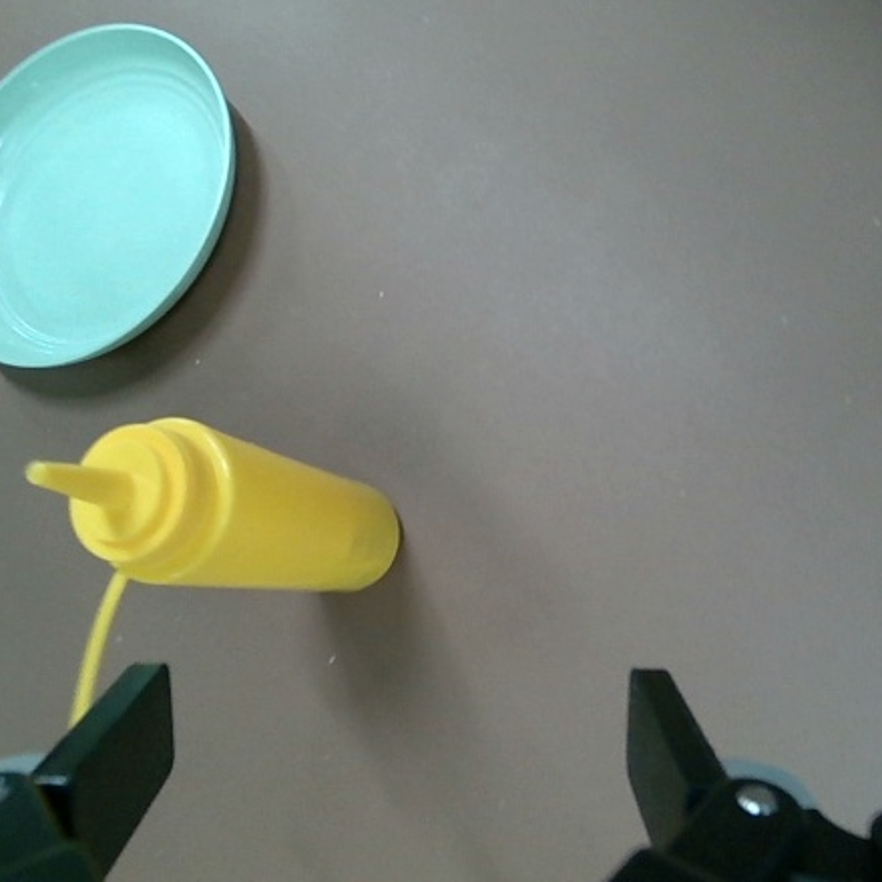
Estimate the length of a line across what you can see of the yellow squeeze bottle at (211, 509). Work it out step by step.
Actual size ≈ 4.6 cm
Edges: (209, 586), (215, 431)
Size in the image = √((215 - 209)² + (586 - 431)²) = 155 px
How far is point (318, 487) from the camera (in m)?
0.273
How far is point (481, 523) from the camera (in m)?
0.327
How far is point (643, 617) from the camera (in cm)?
29.8
